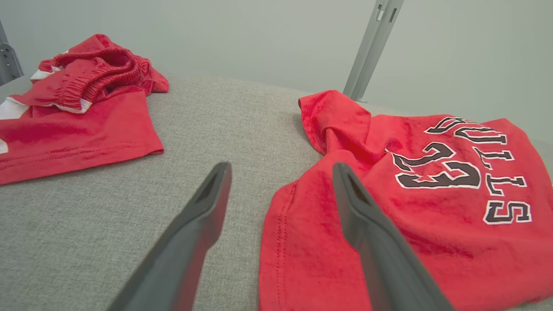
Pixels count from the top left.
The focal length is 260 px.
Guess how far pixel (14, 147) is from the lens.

206 millimetres

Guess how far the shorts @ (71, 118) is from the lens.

233 millimetres

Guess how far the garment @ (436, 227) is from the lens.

205 millimetres

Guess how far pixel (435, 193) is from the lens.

229 millimetres

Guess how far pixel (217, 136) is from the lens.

276 millimetres

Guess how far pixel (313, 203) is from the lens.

201 millimetres

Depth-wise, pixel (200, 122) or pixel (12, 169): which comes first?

pixel (12, 169)

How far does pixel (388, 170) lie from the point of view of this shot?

253 millimetres

